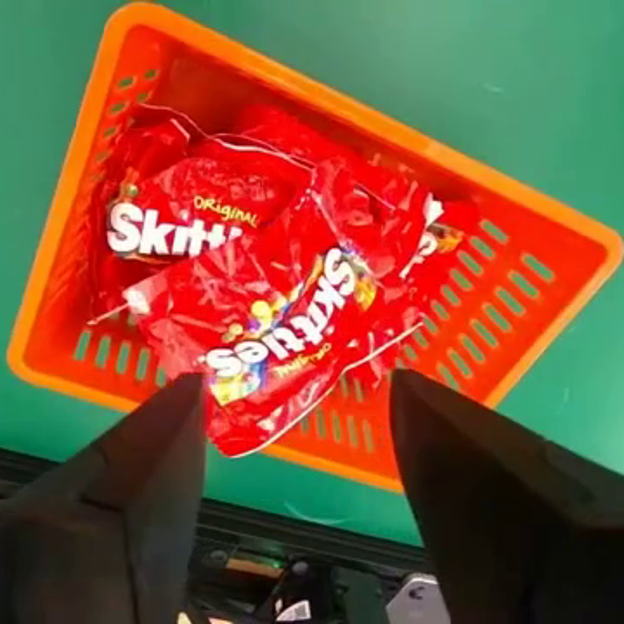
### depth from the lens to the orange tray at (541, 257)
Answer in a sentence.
Seen from the camera, the orange tray lies at a depth of 17.9 cm.

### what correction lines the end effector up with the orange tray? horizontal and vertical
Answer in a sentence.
The sideways and vertical offset from the gripper's axis to the orange tray is 8.6 cm right and 0.9 cm up.

